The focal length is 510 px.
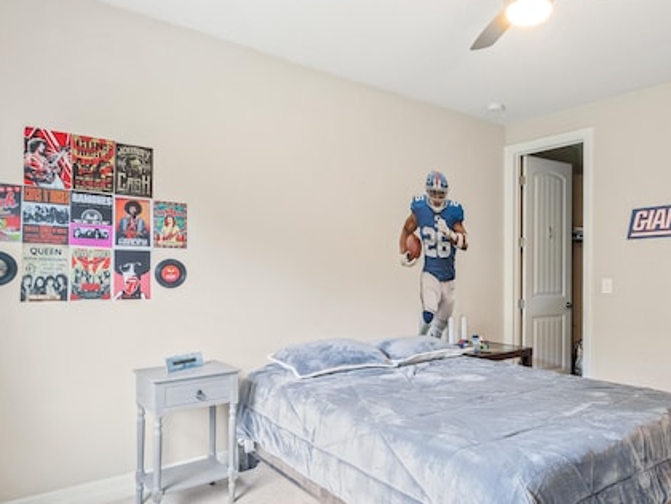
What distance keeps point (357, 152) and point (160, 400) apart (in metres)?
2.16

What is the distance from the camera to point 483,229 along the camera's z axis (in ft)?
14.9

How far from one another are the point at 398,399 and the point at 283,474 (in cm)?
88

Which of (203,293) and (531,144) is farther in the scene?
(531,144)

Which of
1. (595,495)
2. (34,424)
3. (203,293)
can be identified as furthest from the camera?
(203,293)

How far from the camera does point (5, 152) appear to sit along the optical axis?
2.57 metres

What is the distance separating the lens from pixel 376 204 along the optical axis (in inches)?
152

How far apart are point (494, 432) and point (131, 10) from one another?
277 cm

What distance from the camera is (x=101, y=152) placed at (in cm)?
279

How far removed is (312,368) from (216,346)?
607mm

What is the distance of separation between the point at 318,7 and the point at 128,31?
103 cm

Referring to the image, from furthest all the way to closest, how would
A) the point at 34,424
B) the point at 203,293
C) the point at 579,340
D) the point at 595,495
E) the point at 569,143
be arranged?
1. the point at 579,340
2. the point at 569,143
3. the point at 203,293
4. the point at 34,424
5. the point at 595,495

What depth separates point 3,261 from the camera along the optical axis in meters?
2.53

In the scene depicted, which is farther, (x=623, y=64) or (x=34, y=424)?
(x=623, y=64)

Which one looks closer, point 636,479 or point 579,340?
point 636,479

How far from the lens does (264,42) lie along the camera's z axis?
3.18 m

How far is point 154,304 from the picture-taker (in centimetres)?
289

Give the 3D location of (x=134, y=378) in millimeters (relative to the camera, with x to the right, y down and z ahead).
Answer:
(-1055, 675, 2814)

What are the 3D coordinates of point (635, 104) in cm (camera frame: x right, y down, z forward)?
(229, -112, 379)

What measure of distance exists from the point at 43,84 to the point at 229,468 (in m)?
2.11

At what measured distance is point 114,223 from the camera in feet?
9.18

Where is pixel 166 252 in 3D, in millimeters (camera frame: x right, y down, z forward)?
(-922, 5, 2944)

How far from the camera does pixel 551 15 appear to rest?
2.70 m
